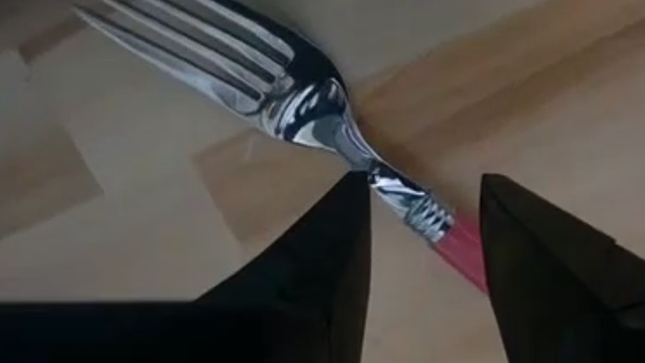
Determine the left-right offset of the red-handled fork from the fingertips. 1.4 in to the left.
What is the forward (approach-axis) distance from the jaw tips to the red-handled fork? 1.5 in.
